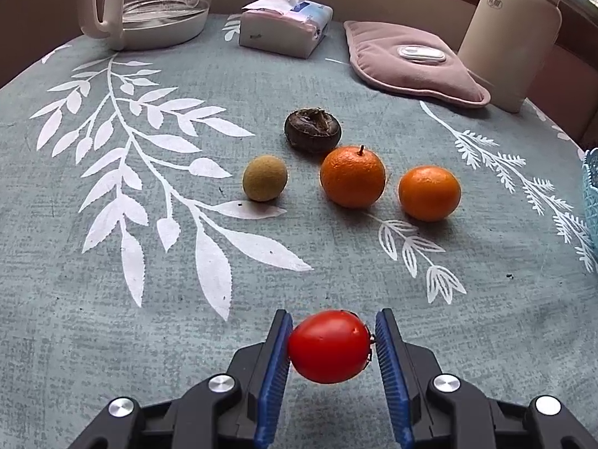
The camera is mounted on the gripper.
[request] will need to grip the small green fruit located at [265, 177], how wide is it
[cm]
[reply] 2.6 cm
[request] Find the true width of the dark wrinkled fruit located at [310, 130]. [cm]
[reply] 4.0 cm
